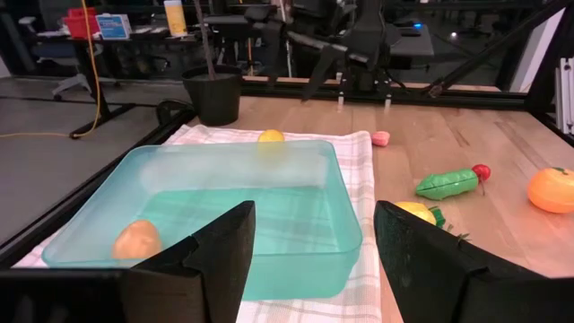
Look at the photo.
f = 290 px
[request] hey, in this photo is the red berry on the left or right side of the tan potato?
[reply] Right
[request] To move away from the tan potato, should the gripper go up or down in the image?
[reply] Up
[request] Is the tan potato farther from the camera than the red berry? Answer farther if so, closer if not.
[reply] Closer
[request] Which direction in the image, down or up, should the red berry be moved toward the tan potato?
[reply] Down
